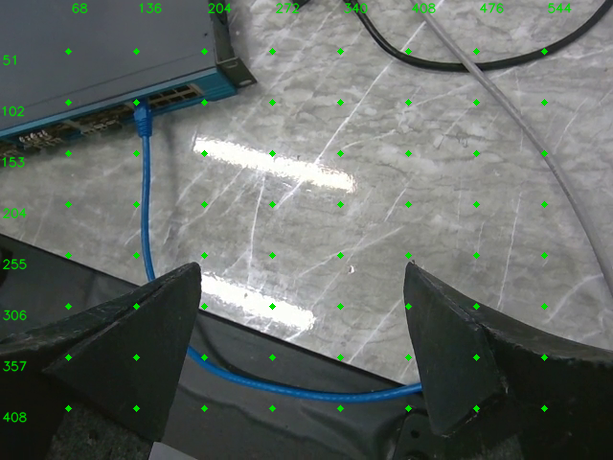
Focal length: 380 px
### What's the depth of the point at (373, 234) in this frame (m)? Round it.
0.31 m

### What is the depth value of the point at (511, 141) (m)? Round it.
0.29 m

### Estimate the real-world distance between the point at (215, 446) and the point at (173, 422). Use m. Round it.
0.04 m

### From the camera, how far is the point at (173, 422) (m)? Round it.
0.32 m

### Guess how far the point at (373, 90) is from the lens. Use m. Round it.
0.32 m

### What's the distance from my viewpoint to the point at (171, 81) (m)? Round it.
0.31 m

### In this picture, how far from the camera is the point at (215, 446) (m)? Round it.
0.31 m

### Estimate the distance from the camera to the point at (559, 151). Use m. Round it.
0.28 m

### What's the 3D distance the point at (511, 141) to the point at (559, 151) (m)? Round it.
0.03 m

